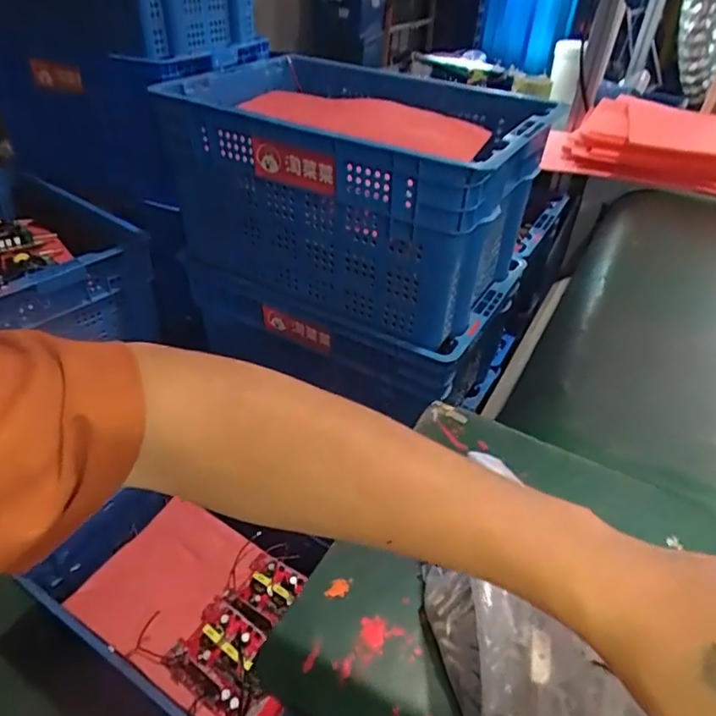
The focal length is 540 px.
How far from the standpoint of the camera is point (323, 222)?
0.83m

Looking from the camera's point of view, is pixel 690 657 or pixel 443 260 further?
pixel 443 260

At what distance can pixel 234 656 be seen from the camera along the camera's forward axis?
87.9 cm

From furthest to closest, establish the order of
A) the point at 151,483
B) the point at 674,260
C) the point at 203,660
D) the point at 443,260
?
the point at 674,260 → the point at 203,660 → the point at 443,260 → the point at 151,483

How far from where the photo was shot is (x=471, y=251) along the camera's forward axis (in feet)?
2.54

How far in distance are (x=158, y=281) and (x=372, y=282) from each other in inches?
21.08

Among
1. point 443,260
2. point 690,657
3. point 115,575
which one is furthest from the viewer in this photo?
point 115,575

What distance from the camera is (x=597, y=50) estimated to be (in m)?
1.18

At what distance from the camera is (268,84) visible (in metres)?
1.10

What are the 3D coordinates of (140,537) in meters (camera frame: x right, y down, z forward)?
(-0.429, 0.356, 1.068)

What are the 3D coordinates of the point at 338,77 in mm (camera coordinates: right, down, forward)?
(-37, -552, 1062)

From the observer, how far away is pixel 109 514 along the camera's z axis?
3.621 ft

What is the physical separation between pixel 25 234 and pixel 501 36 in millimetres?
1486

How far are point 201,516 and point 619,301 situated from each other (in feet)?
3.30

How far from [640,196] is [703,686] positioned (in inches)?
42.48

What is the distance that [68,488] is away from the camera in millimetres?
214

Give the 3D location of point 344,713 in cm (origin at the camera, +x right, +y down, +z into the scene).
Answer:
(-0.8, 21.3, 32.3)

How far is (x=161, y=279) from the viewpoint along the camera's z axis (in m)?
1.14

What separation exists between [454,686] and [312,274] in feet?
2.27

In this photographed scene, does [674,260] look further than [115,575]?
Yes

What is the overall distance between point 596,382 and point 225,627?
967 mm

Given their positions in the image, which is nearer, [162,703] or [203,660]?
[162,703]

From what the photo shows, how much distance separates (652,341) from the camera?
1217mm
